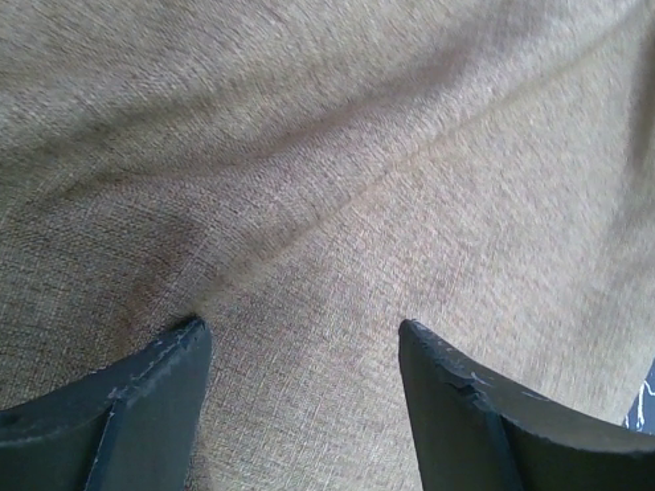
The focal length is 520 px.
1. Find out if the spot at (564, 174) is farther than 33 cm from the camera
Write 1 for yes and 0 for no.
0
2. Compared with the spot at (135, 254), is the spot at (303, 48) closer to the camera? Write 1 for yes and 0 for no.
0
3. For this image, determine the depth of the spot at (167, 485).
11.4 cm
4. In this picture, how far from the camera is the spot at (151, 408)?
10.0 cm
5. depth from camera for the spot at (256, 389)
16.0 cm
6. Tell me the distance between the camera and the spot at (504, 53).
22.1 cm
